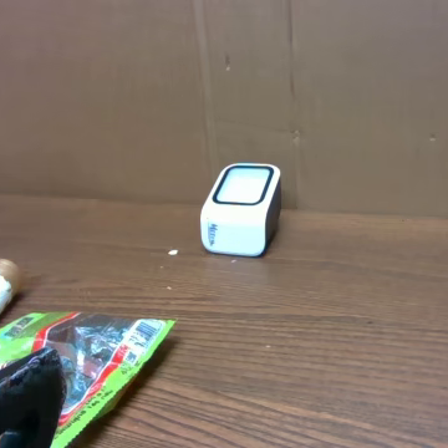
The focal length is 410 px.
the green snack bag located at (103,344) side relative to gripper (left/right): Left
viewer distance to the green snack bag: 35.2 cm
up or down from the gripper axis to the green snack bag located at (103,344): Down
